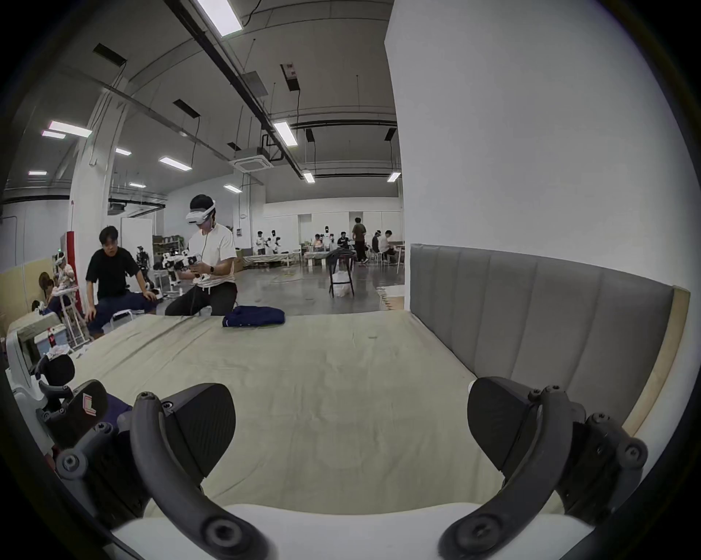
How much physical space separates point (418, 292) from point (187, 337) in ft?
3.905

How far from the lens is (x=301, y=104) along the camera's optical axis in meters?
4.550

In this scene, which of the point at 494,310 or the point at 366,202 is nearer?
the point at 494,310

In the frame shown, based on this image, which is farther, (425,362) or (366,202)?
(366,202)

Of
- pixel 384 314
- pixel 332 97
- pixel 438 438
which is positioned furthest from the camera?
pixel 332 97

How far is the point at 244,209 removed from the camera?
7.863 metres

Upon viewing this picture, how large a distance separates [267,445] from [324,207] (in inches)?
327.80

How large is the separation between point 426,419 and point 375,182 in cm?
896.8

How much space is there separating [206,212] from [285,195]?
752.2cm

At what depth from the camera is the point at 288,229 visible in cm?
799.7

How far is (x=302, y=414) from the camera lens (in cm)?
44.0

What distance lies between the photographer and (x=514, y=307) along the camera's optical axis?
387 mm

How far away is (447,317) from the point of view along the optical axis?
0.714 meters

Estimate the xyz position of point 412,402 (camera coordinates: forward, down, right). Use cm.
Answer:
(46.8, 31.8, 16.1)

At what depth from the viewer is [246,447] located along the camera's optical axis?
31.5cm

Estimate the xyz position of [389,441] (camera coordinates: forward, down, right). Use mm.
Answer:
(354, 344, 82)

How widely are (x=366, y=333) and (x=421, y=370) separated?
33.5 centimetres

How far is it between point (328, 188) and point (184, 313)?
26.082ft

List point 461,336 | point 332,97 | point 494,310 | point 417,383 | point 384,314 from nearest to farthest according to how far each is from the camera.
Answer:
1. point 494,310
2. point 417,383
3. point 461,336
4. point 384,314
5. point 332,97

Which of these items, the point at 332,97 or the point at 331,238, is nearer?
the point at 332,97

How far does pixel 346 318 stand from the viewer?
1.099 m

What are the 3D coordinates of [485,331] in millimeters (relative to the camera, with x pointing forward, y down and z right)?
(494, 142, 377)

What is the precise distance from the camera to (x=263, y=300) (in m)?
3.348
